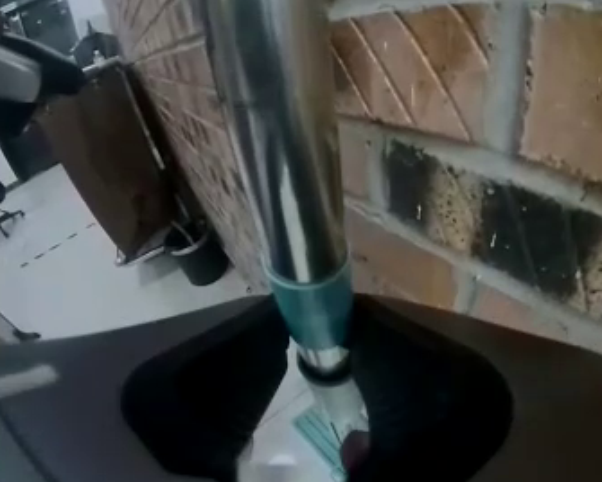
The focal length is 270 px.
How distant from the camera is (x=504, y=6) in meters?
0.045

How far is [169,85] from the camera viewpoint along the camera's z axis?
511mm

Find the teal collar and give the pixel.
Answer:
(309,308)

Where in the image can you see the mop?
(266,36)

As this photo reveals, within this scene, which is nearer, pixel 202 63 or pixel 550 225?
pixel 550 225

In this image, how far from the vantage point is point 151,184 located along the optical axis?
1239mm

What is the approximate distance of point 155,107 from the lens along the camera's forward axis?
1.048 meters

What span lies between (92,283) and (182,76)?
185.2 cm

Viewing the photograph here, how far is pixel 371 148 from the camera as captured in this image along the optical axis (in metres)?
0.131

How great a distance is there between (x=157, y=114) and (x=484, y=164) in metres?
1.369

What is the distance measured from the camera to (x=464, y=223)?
0.366 ft

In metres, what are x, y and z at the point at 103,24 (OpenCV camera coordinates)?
(-2.189, -2.093, 1.929)

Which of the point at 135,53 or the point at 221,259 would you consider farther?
the point at 221,259

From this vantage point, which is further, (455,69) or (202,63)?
(202,63)

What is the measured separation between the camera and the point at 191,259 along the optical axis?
4.297 feet

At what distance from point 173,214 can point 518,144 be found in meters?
1.543

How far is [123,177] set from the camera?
112.4cm

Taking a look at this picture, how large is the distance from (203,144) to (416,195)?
481mm

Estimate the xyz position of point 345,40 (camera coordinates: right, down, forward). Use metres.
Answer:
(0.019, -0.088, 0.097)
